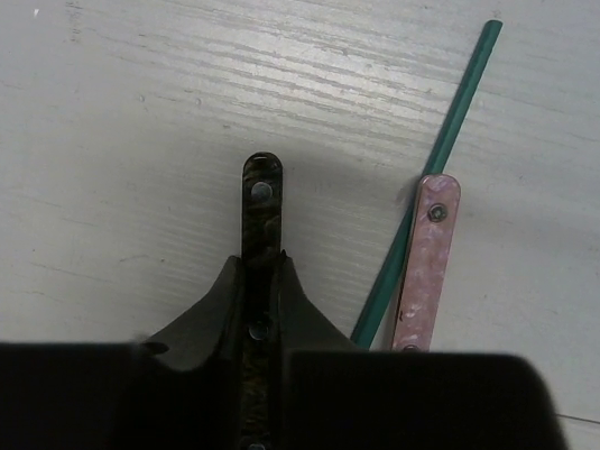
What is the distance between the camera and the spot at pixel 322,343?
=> Close to 79 millimeters.
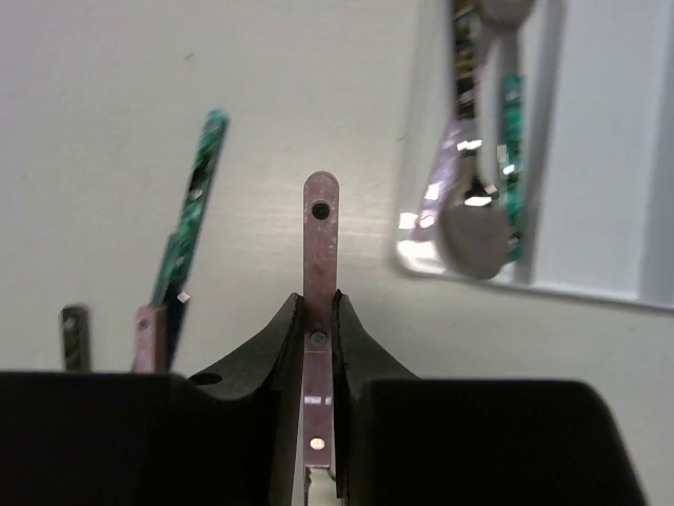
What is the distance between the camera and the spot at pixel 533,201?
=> Close to 256 millimeters.
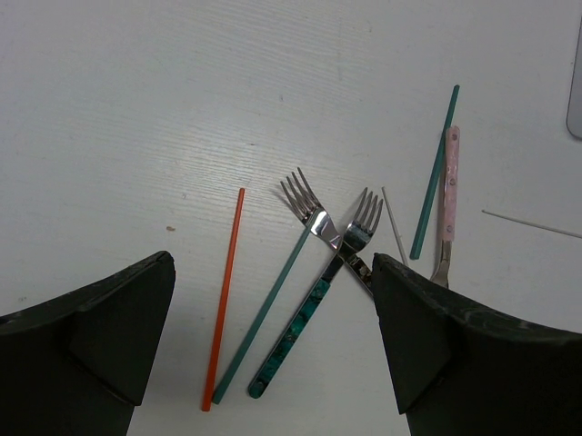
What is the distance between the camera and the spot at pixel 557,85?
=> Close to 402 millimeters.
